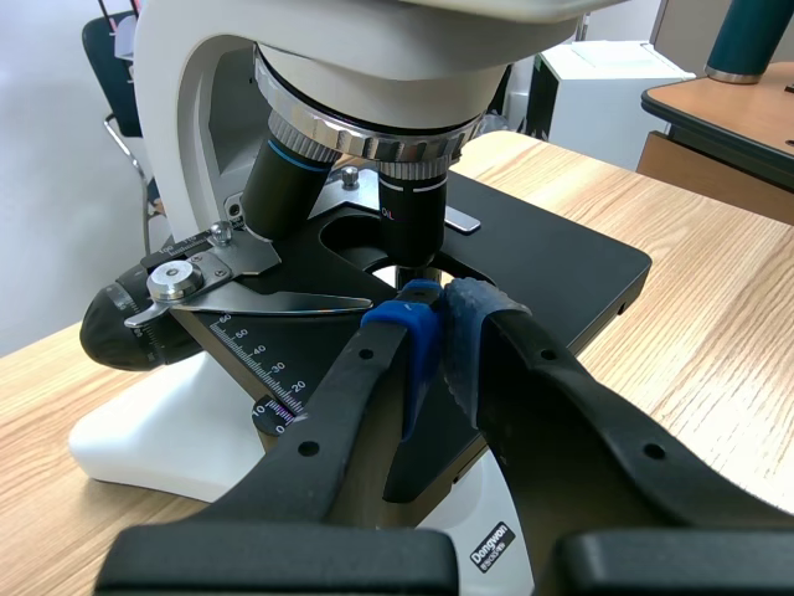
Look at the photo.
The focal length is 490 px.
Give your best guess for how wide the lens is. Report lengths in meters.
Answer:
around 0.020 m
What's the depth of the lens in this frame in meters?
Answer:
around 0.153 m
